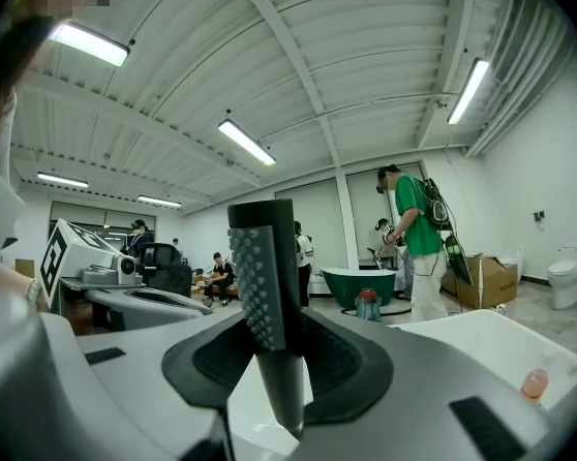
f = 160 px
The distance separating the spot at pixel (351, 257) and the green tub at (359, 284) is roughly 0.8 metres.
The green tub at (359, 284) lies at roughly 2.3 metres from the camera.
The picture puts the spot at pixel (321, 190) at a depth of 3.5 metres.
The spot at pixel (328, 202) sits 3.4 metres from the camera.
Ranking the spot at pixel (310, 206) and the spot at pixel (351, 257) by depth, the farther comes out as the spot at pixel (310, 206).
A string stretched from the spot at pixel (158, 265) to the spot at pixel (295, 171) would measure 3.3 metres.
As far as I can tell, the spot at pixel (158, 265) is 0.8 metres from the camera.
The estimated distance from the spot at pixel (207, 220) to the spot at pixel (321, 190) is 3.7 metres.
